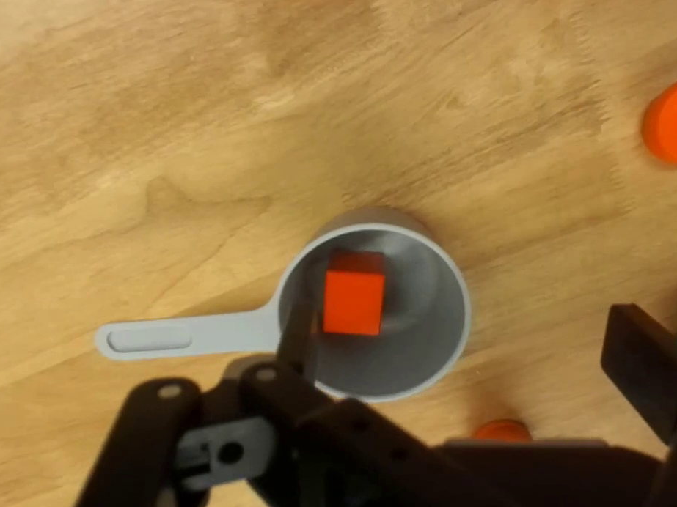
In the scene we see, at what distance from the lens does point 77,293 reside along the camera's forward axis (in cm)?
30.6

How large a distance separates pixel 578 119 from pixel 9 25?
0.276m

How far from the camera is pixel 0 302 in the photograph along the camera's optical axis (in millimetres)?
311

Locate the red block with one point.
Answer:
(353, 302)

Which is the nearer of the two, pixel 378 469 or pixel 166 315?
pixel 378 469

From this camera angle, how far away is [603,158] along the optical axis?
0.263 meters

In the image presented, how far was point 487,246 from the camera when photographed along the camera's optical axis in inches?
11.07

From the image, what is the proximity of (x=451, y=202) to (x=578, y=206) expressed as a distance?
0.065 meters

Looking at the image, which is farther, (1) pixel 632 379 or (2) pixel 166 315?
(2) pixel 166 315

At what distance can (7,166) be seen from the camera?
0.286 metres

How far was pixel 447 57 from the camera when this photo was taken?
253mm

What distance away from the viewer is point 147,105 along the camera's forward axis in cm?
27.1

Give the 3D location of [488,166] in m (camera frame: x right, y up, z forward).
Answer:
(0.075, 0.044, 0.268)

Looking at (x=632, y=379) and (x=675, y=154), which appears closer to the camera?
(x=632, y=379)

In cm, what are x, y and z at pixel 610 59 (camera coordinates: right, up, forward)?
(12.7, 9.1, 24.8)

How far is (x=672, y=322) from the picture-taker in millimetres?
288

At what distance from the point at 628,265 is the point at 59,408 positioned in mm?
339

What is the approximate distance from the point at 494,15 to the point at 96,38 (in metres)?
0.188
